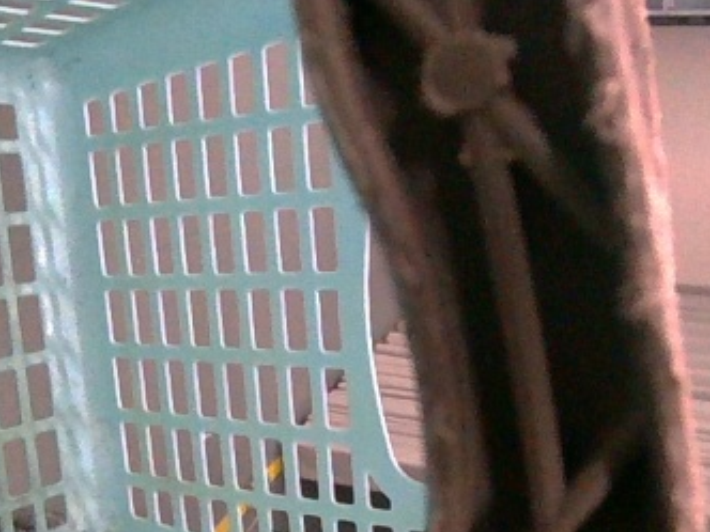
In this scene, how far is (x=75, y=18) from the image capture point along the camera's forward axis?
0.31m

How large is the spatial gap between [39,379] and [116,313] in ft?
0.13

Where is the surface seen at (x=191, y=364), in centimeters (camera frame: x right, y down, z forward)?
(-6.2, 3.8, 32.5)

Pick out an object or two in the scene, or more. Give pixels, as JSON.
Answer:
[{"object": "brown handle", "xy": [559, 362]}]

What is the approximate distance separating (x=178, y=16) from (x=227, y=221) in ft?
0.23

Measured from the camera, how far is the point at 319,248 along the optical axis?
0.982ft

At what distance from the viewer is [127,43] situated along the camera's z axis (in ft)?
1.02

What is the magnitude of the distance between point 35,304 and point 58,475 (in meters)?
0.07

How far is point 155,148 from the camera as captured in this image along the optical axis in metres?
0.33

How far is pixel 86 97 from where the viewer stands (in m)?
0.33

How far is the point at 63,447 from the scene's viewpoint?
13.78 inches

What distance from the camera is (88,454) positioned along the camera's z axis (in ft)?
1.17

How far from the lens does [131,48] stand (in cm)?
30.9

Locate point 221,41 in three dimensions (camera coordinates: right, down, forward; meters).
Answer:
(-0.043, -0.072, 0.286)

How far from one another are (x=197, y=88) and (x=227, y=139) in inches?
0.77
